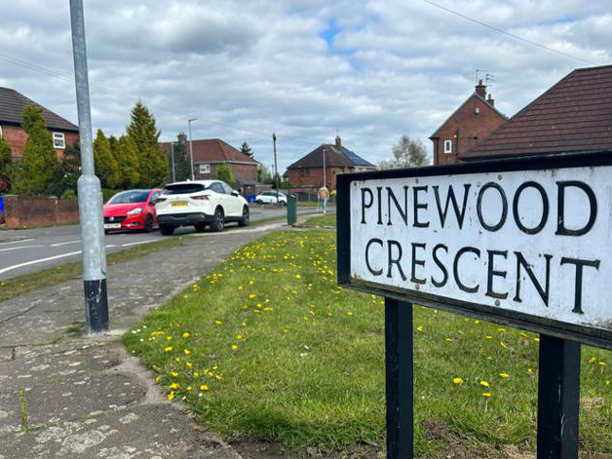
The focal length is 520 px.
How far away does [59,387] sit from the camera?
3781 mm

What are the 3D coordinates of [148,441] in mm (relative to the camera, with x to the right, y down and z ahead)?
(-878, 1188, 2927)

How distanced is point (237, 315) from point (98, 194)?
185 centimetres

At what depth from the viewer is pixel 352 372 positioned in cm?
375

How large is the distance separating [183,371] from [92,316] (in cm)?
167

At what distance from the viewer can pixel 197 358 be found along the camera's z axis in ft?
13.6

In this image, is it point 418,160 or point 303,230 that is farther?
point 418,160

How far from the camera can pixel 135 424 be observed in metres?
3.14

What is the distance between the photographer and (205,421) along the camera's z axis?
3.11 m

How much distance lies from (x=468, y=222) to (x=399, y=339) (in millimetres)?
595

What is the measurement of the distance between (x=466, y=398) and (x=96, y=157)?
3412 centimetres

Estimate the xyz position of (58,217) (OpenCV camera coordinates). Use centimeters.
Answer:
(-1170, -56, 2498)

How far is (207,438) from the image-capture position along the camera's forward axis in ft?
9.64

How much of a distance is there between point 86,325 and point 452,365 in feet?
11.9

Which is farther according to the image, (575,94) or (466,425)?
(575,94)

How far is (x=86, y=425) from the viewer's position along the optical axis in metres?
3.17

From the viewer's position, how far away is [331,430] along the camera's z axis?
2.90 metres

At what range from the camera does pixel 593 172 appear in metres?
1.26

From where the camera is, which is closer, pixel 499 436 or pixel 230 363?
pixel 499 436

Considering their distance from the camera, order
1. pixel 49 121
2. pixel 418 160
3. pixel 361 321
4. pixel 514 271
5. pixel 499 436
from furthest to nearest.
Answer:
pixel 418 160
pixel 49 121
pixel 361 321
pixel 499 436
pixel 514 271

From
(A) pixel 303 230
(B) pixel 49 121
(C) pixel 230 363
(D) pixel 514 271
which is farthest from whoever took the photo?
(B) pixel 49 121

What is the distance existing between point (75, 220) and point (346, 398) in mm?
25806

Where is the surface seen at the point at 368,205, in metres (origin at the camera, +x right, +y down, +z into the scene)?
(0.26, -0.10, 2.11)
